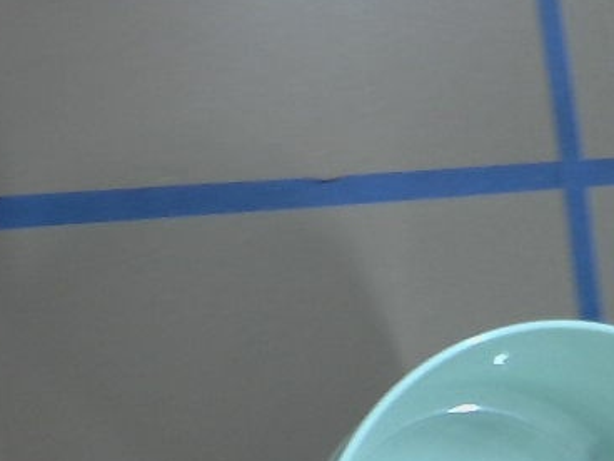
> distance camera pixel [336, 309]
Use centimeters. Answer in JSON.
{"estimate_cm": 25.9}
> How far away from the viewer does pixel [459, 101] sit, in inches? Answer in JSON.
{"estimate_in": 11.0}
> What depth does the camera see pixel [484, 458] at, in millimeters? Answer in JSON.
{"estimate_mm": 237}
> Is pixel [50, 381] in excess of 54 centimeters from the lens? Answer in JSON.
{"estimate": false}
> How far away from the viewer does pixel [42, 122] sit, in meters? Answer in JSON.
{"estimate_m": 0.235}
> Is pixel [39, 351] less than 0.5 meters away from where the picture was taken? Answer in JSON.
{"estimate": true}
